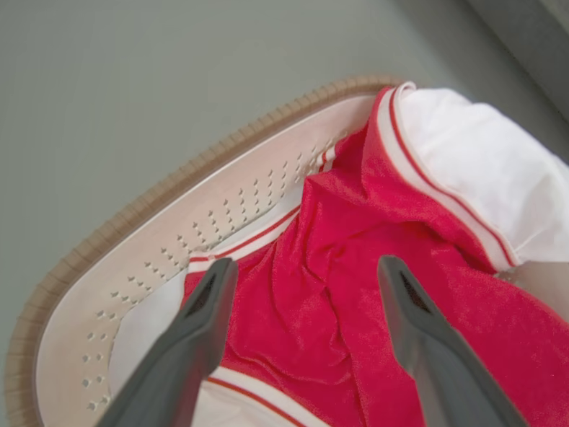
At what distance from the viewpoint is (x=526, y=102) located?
42.0cm

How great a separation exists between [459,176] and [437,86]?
24.9 cm

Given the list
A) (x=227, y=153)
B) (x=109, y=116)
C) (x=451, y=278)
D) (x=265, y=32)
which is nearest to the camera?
(x=227, y=153)

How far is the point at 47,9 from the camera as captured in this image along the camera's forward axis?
39.1cm

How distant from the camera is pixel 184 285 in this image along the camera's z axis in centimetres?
25.0

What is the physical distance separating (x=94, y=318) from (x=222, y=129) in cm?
22.9

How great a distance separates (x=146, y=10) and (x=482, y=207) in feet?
1.311

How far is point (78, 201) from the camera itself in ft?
1.096

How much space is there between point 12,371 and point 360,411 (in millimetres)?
210

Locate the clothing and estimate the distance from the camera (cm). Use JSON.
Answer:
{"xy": [337, 216], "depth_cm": 26.5}

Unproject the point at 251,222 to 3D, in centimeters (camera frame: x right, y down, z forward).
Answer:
(-2.5, 0.7, 27.3)

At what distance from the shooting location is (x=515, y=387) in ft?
0.607

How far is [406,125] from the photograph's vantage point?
0.680 ft

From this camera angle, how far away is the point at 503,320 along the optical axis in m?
0.210

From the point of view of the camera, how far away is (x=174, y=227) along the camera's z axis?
21.6cm

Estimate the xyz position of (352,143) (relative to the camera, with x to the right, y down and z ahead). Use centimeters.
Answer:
(4.8, -5.0, 25.1)

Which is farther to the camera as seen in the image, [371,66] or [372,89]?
[371,66]

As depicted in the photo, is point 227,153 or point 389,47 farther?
point 389,47

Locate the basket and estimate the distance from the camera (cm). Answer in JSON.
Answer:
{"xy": [164, 224], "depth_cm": 20.8}
